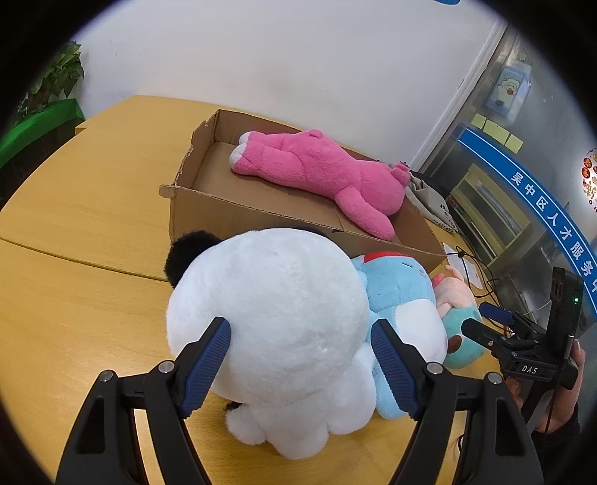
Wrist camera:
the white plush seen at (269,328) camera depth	11.7 cm
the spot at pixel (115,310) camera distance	16.8 cm
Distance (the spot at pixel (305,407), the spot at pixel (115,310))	19.4 cm
